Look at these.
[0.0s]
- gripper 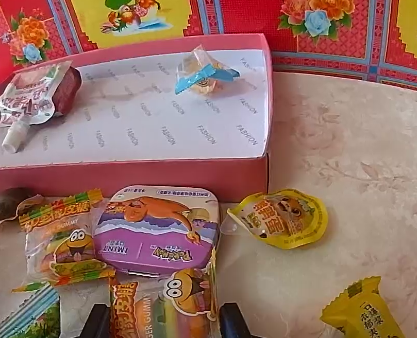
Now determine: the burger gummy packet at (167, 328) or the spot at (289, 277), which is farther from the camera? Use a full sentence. Of the burger gummy packet at (167, 328) and the spot at (289, 277), the more remote from the camera is the spot at (289, 277).
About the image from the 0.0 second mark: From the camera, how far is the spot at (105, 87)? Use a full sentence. The spot at (105, 87) lies at roughly 28.8 cm from the camera.
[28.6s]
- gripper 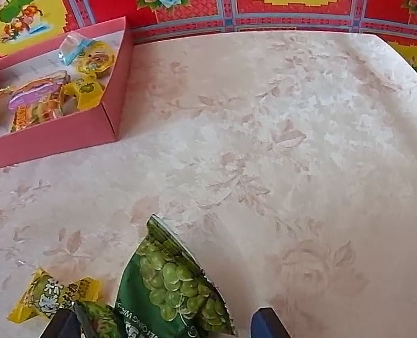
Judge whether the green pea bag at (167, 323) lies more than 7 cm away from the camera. yes
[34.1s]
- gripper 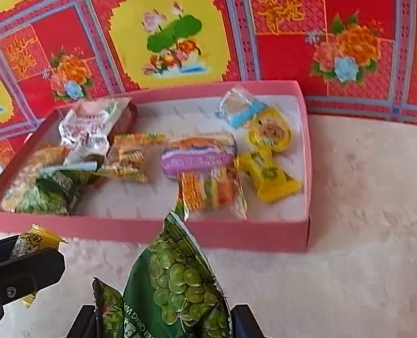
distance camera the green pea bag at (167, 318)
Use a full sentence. The range from the camera to the green pea bag at (167, 318) is 9.6 cm.
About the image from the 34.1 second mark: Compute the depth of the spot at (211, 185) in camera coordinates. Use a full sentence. The z-distance from the camera to the spot at (211, 185) is 21.2 cm.
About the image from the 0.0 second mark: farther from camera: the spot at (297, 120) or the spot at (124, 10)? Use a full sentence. Measured from the camera, the farther of the spot at (297, 120) and the spot at (124, 10) is the spot at (124, 10).
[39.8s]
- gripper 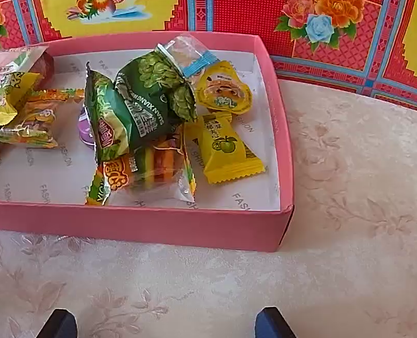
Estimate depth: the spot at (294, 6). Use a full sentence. The spot at (294, 6) lies at roughly 21.1 cm from the camera.
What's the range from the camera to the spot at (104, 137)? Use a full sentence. Seen from the camera, the spot at (104, 137) lies at a depth of 13.7 cm.
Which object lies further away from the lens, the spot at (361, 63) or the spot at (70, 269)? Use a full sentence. Measured from the camera, the farther of the spot at (361, 63) and the spot at (70, 269) is the spot at (361, 63).
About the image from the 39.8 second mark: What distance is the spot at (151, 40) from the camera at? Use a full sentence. The range from the camera to the spot at (151, 40) is 23.8 cm.
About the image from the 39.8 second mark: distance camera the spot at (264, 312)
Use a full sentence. From the lens, the spot at (264, 312) is about 10.4 cm away.
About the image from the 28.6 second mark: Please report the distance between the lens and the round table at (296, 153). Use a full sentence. The camera is separated from the round table at (296, 153) by 18.7 cm.
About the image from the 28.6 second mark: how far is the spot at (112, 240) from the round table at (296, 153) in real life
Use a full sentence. The round table at (296, 153) and the spot at (112, 240) are 11.8 cm apart.
